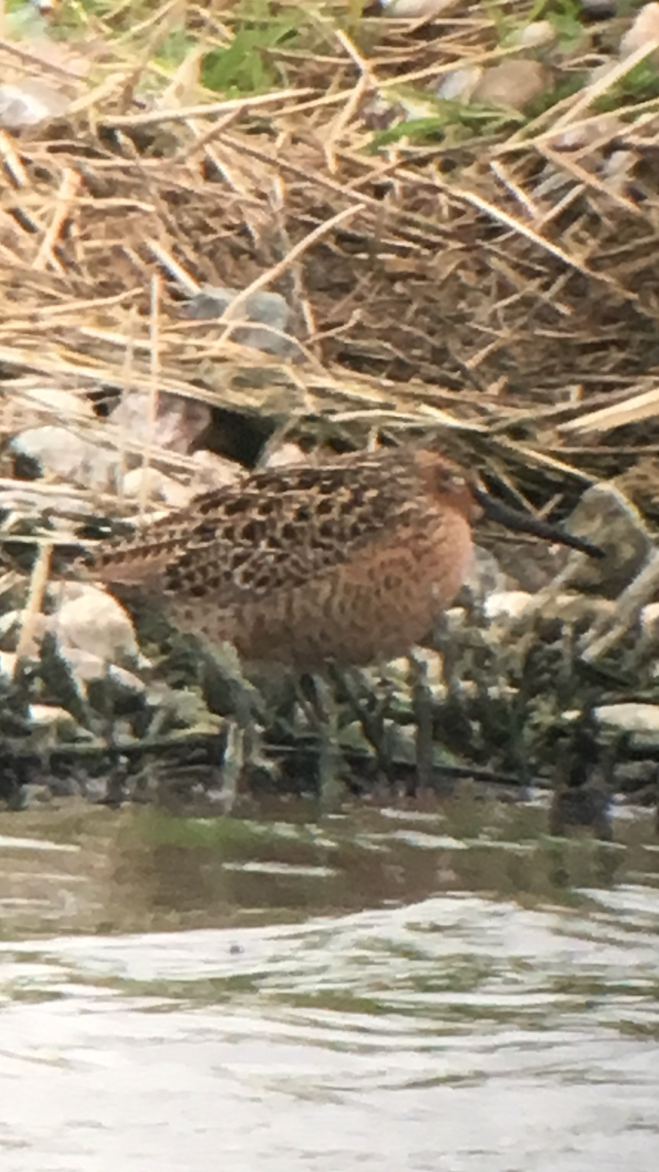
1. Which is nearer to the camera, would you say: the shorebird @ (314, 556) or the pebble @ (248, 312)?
shorebird
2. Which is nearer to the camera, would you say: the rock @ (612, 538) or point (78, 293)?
rock @ (612, 538)
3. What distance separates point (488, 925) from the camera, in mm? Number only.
1124
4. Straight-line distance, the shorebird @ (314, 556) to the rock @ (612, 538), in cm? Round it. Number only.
15
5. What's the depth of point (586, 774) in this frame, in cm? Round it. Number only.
130
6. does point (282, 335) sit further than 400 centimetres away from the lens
no
